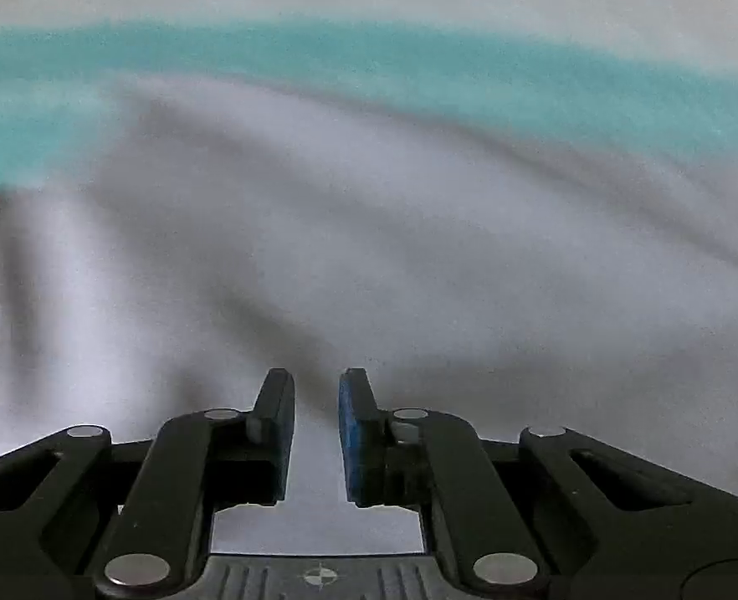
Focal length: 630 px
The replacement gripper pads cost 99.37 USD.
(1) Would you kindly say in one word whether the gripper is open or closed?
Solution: Open
(2) What depth would a depth sensor at the camera report for the spot at (240, 287)? Round it.
Solution: approximately 25 centimetres
(3) Report the depth value at the point at (192, 271). Round it.
Solution: approximately 25 centimetres
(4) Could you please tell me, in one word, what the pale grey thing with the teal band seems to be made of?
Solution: Fabric
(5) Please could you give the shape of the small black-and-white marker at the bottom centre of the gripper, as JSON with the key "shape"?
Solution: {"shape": "circle"}
(6) Report the point-to-point distance between the point at (666, 197) and the spot at (240, 287). Round it.
Solution: approximately 23 centimetres
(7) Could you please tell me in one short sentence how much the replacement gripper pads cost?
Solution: The replacement gripper pads cost 99.37 USD.
